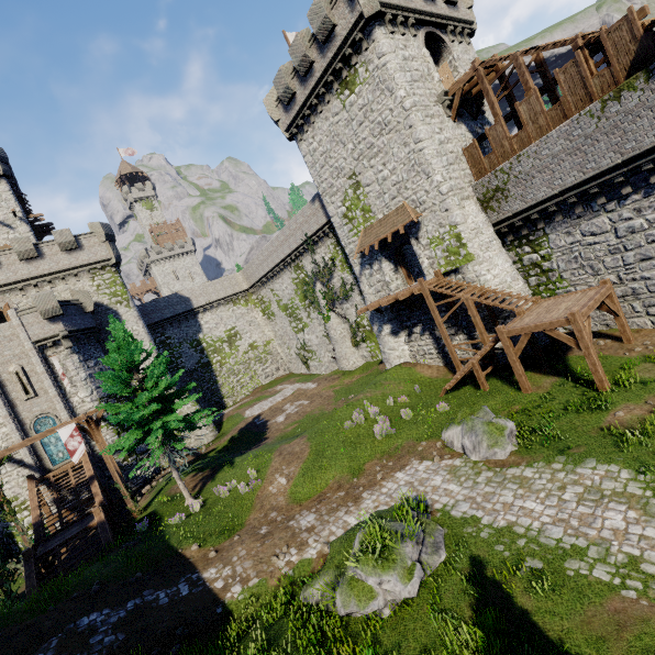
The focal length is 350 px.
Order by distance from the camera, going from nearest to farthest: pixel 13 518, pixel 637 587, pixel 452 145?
pixel 637 587, pixel 452 145, pixel 13 518

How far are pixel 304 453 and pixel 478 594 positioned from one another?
11966 millimetres

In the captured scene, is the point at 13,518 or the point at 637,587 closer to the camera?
the point at 637,587

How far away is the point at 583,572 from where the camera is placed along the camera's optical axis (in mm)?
7674

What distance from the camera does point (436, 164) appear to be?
19.1 metres

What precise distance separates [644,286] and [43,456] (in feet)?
125

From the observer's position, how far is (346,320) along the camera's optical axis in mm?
35380

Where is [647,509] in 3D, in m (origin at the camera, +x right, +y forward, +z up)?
(7.67, 8.35, -4.35)

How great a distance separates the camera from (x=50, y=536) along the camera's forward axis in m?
19.4

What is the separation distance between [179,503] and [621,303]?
2512cm

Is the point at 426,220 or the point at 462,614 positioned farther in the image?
the point at 426,220

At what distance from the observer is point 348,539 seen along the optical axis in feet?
37.4

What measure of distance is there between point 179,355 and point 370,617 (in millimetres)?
39573

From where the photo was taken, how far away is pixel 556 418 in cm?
1335

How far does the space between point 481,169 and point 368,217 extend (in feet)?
24.3

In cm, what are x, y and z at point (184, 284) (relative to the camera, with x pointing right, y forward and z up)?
(-3216, 7929, 982)

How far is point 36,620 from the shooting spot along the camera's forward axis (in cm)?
1176

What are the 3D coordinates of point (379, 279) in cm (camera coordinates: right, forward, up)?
(381, 2551, 350)

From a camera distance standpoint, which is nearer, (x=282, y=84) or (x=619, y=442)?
(x=619, y=442)

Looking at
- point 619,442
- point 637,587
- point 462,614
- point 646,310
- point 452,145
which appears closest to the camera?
point 637,587

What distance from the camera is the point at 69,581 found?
13224 millimetres

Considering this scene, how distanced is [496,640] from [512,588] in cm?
126

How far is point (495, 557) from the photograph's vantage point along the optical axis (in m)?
8.98
